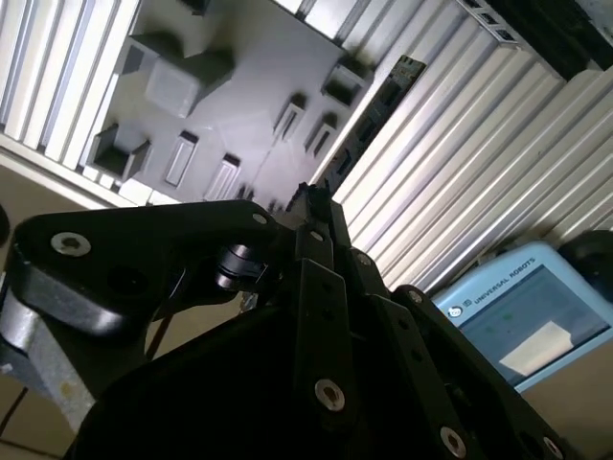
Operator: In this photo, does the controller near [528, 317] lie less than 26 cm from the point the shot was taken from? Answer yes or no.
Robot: No
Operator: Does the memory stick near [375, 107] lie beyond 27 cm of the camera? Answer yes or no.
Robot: No
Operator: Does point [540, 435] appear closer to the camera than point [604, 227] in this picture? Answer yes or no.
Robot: Yes
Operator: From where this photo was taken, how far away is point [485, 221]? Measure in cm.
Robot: About 42.9 cm
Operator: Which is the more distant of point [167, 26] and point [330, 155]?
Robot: Point [330, 155]
